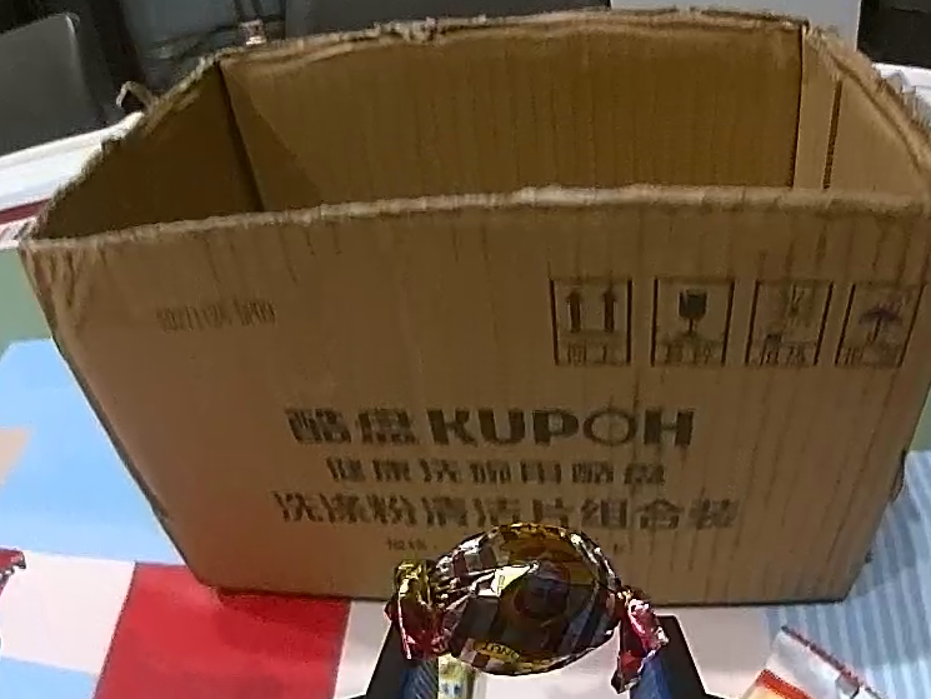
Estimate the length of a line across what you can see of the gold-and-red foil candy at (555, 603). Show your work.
Real span ≈ 3.9 cm
Endpoints: (396, 585), (652, 615)
Span in the image = √((652 − 396)² + (615 − 585)²) = 258 px
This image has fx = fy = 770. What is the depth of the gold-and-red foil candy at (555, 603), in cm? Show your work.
Distance = focal length × real span / span in the image = 770 × 3.9 / 258 = 11.6 cm
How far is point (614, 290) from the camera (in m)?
0.157
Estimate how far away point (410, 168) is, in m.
0.291
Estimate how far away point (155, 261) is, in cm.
15.8
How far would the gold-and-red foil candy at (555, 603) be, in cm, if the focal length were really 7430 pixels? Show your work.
Distance = focal length × real span / span in the image = 7430 × 3.9 / 258 = 112.3 cm
